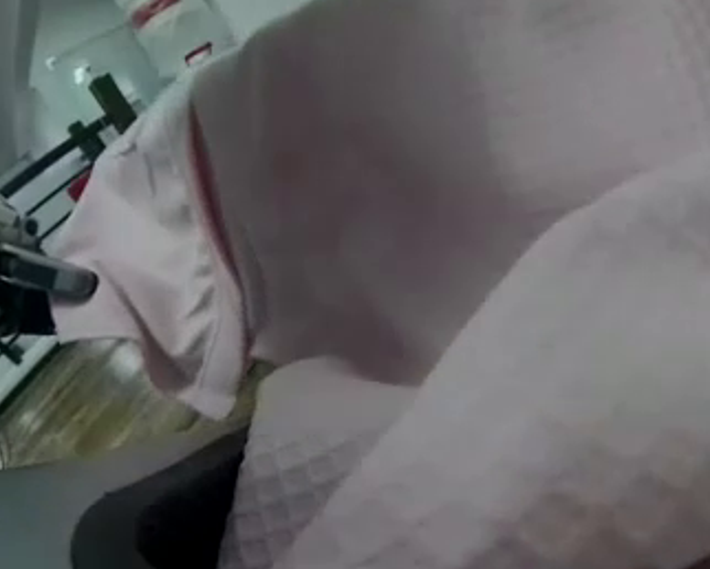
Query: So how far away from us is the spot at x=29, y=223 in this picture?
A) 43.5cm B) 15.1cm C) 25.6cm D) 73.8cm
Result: C
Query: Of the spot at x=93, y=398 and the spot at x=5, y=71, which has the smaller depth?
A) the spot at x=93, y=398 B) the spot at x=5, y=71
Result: A
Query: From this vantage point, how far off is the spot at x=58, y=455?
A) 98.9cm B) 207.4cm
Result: A
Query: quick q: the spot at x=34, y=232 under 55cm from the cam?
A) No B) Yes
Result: B
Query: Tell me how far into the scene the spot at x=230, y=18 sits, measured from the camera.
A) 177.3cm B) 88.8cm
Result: B
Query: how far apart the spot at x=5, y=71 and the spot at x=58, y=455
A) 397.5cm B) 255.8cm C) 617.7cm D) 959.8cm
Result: A
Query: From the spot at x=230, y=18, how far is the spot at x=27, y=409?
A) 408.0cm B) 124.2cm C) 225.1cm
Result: C
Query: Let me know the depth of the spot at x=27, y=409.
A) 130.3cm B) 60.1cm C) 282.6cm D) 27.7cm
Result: A
